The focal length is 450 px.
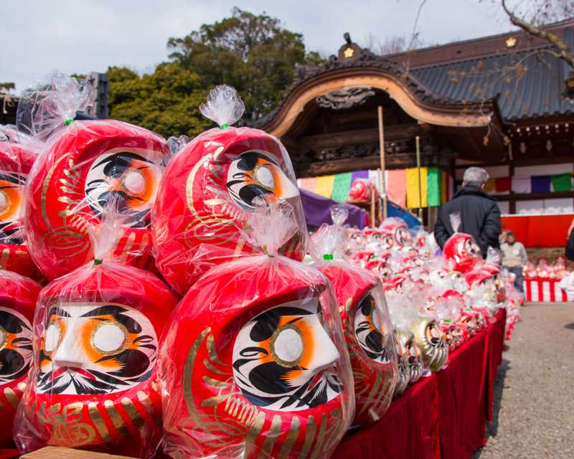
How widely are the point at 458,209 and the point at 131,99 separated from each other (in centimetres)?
1818

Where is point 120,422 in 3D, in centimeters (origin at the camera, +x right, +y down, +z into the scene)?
(-42, 49, 113)

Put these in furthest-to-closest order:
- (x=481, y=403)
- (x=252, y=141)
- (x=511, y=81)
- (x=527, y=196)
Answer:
(x=511, y=81) → (x=527, y=196) → (x=481, y=403) → (x=252, y=141)

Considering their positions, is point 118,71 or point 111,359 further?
point 118,71

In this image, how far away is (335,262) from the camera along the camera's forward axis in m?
1.60

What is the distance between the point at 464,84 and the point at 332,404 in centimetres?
1413

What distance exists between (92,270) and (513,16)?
692 cm

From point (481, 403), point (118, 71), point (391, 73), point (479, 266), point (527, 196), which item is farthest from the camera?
point (118, 71)

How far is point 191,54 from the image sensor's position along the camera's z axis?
23.8 metres

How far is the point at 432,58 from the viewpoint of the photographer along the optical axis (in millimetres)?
16500

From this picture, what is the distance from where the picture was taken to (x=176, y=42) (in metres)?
24.6

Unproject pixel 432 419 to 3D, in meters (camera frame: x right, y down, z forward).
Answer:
(0.64, 0.84, 1.97)

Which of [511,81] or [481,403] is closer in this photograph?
[481,403]

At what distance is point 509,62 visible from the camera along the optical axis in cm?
1408

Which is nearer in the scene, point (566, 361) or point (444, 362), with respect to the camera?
point (444, 362)

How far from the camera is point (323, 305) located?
3.93 ft

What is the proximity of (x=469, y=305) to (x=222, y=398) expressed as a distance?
9.48 ft

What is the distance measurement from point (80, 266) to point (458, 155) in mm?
10277

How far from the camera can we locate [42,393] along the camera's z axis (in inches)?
45.0

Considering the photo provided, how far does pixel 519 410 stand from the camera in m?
3.88

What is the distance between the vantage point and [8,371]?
1.33 meters

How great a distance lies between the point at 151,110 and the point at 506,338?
16352 millimetres

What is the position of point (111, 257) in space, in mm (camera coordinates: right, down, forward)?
(-550, 89, 1398)
